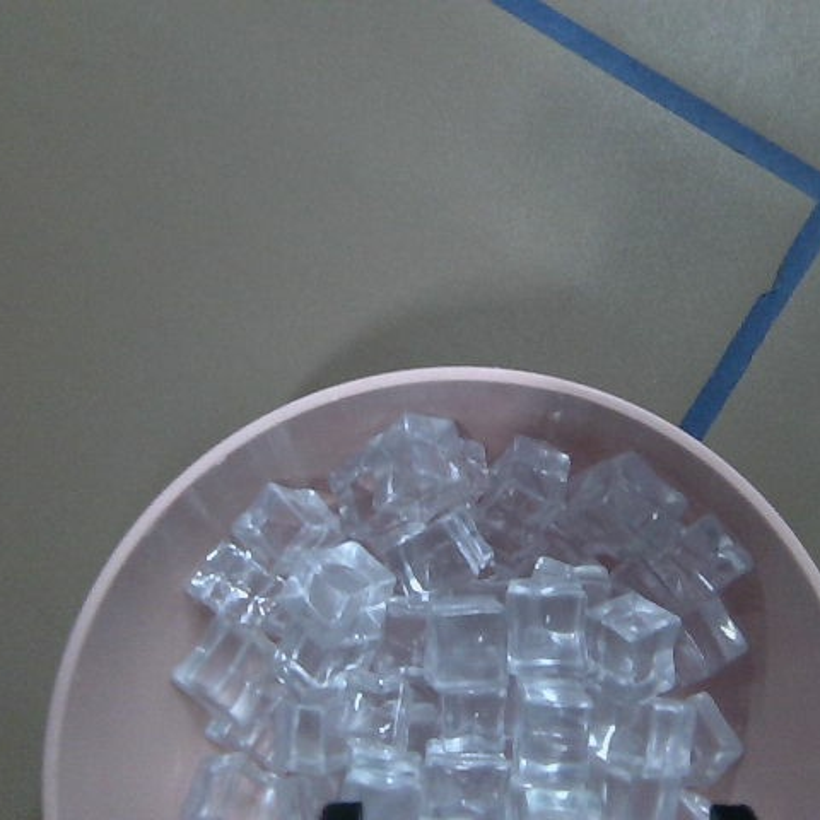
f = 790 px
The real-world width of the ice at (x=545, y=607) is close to 2.2 centimeters.
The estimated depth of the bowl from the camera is 21.8 centimeters.
